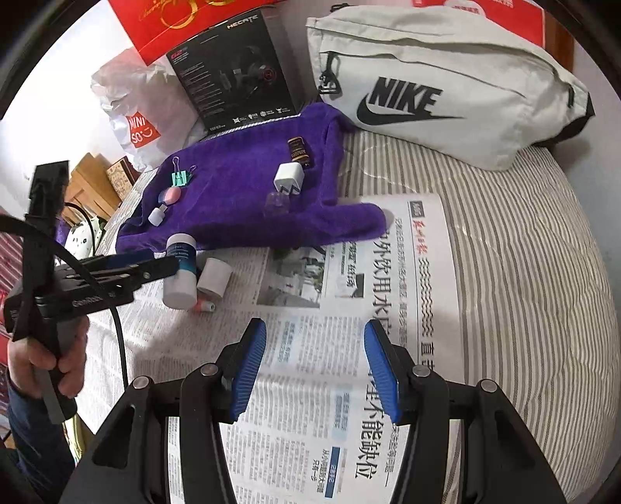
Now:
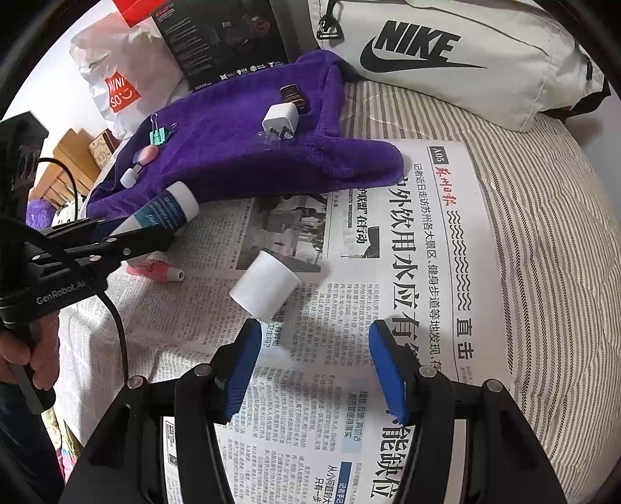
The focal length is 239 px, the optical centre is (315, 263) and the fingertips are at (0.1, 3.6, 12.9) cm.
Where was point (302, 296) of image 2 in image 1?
[305, 325]
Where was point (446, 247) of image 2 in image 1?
[415, 289]
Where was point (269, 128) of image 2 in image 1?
[280, 187]
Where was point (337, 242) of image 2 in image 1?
[332, 285]
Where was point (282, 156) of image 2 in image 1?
[290, 220]
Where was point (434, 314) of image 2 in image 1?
[403, 339]
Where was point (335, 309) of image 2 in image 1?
[329, 335]
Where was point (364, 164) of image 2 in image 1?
[353, 225]
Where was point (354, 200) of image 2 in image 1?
[346, 251]
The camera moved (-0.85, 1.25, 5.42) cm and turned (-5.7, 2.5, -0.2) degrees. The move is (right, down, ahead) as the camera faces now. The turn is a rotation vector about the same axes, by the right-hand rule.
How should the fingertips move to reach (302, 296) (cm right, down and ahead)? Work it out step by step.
Match in image 1: (305, 325)
Lens distortion: small
Without the rotation = (305, 325) rotated by (5.7, -2.5, 0.2) degrees = (295, 300)
Parallax in x = 295 - 302 = -7 px, too small to triangulate
Estimated depth: about 14.3 cm
Right of the camera = (x - centre x) * depth / focal length = (302 - 315) * 14.3 / 239 = -0.8 cm
Down from the camera = (y - centre y) * depth / focal length = (296 - 263) * 14.3 / 239 = 2.0 cm
Offset = (right, down, depth) - fingertips = (-0.8, 2.0, 14.3) - (0.1, 3.6, 12.9) = (-0.9, -1.6, 1.4) cm
Between the fingers? no
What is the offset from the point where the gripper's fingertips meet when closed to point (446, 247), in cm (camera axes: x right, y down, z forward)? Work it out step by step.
Match in image 1: (415, 289)
Lens distortion: too large to triangulate
Estimated depth: about 13.3 cm
Right of the camera: about 8.2 cm
Down from the camera: about -1.0 cm
Offset = (right, down, depth) - fingertips = (8.2, -1.0, 13.3) - (0.1, 3.6, 12.9) = (8.1, -4.6, 0.4) cm
Between the fingers? no
